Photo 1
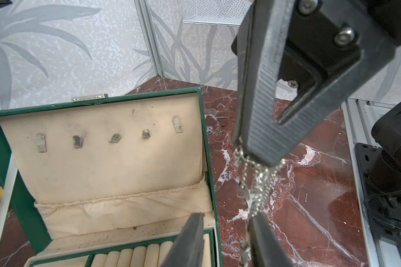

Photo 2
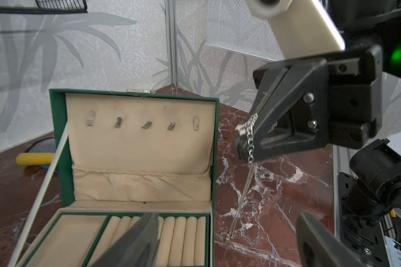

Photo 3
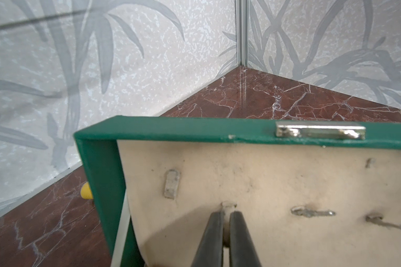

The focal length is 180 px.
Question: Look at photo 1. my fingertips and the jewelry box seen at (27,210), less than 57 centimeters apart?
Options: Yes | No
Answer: Yes

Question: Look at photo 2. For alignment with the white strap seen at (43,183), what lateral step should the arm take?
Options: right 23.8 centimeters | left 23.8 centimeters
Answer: left 23.8 centimeters

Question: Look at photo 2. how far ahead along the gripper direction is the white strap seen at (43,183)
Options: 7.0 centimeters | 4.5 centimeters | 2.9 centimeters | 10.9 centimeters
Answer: 10.9 centimeters

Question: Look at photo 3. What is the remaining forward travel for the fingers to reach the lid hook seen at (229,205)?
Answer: 1.1 centimeters

